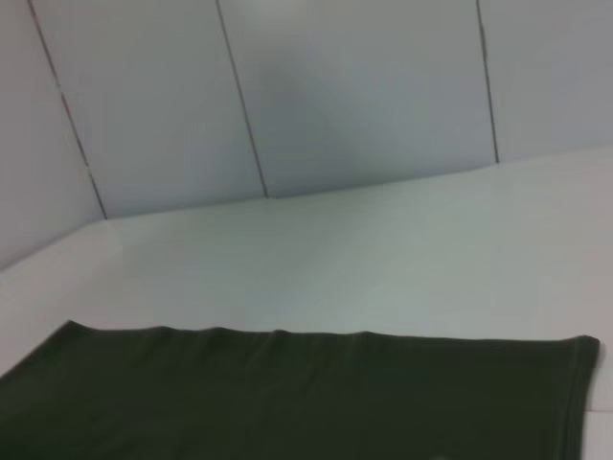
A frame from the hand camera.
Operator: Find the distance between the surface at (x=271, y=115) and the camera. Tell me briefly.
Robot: 99.0 centimetres from the camera.
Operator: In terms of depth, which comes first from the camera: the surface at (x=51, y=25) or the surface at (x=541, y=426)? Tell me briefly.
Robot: the surface at (x=541, y=426)
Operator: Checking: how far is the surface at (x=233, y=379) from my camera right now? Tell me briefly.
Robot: 47.8 centimetres or so.
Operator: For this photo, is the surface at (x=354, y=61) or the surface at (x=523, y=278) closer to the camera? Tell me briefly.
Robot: I'd say the surface at (x=523, y=278).
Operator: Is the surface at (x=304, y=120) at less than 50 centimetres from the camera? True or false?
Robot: False
